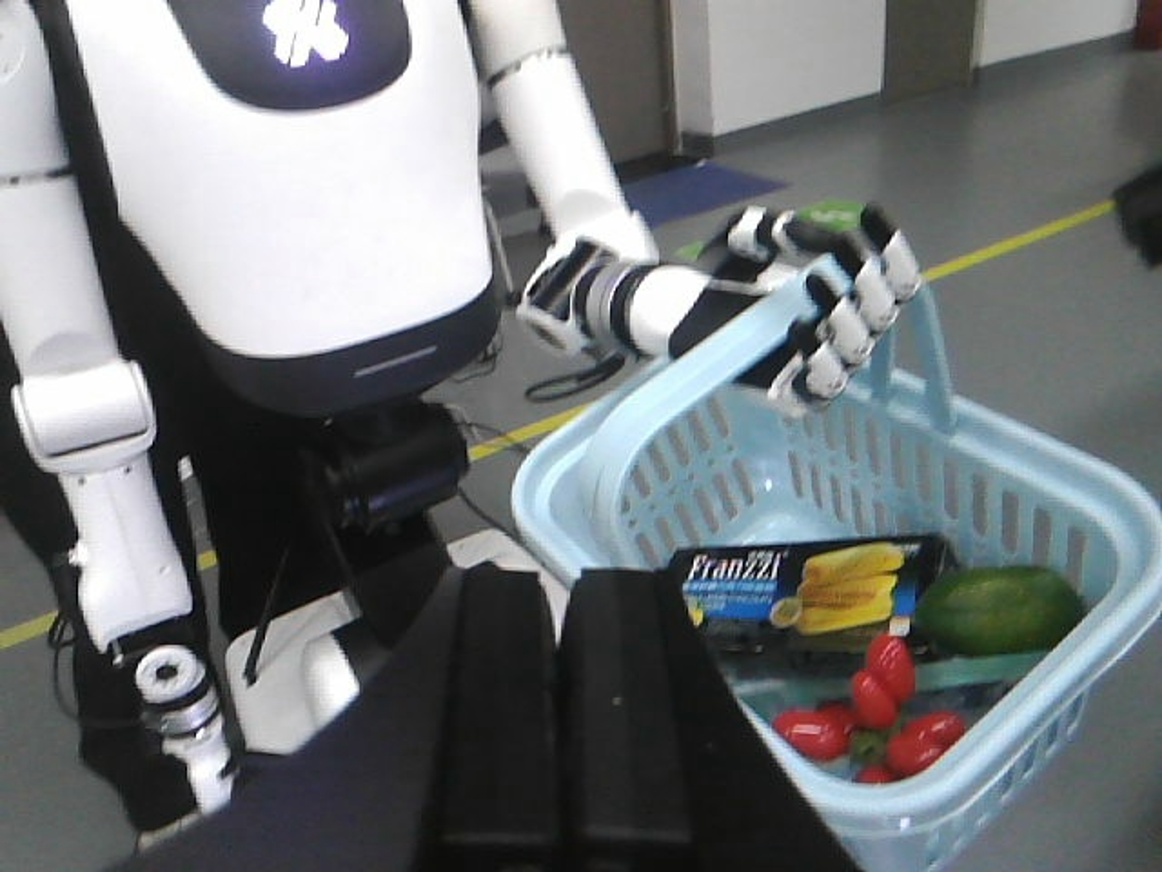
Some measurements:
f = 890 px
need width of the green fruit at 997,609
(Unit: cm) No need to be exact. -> ~5 cm
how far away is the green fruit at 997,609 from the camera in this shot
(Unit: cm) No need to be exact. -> ~47 cm
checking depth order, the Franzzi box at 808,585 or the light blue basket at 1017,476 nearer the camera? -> The light blue basket
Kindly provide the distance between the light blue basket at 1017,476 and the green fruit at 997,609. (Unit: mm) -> ~69 mm
